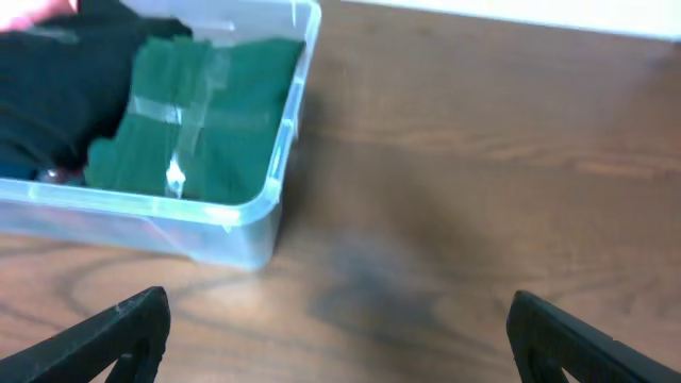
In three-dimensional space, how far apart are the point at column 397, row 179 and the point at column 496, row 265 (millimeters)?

141 millimeters

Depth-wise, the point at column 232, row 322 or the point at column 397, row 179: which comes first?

the point at column 232, row 322

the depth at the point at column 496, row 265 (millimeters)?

355 millimeters

